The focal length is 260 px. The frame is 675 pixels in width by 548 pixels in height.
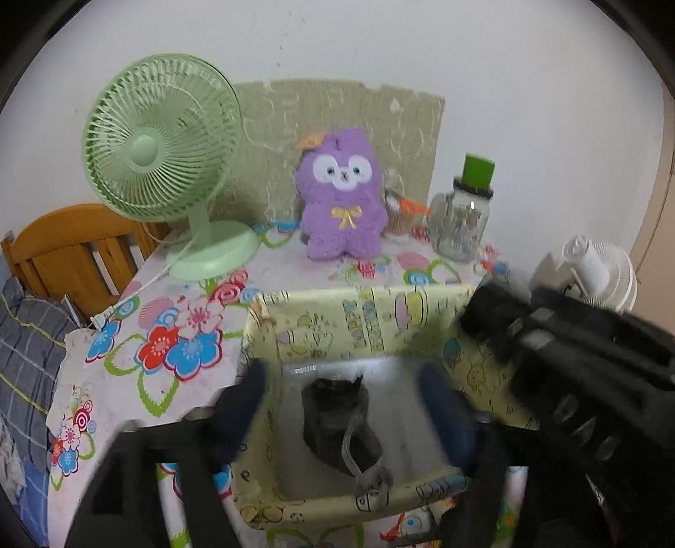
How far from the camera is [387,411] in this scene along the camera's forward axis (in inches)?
8.66

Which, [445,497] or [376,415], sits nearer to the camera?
[445,497]

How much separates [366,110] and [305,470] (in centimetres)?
51.6

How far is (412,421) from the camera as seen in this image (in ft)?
0.698

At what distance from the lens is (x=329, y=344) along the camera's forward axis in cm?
22.9

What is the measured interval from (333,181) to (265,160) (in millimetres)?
161

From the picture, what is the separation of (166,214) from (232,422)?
0.300 m

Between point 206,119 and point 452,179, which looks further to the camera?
point 452,179

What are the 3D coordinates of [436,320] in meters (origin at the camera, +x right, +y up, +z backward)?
(0.090, -0.024, -0.231)

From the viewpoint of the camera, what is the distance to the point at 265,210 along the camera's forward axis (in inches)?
19.20

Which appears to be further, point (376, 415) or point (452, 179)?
point (452, 179)

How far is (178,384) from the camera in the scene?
0.226 meters

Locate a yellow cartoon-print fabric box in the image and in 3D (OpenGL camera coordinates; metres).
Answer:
(363, 316), at (0.019, -0.018, -0.215)

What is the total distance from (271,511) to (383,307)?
0.170 meters

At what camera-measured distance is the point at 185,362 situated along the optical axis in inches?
9.78

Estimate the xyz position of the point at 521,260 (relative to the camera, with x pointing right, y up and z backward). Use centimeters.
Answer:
(52.6, 10.0, -61.7)

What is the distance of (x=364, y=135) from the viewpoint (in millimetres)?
400

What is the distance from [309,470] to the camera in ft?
0.580
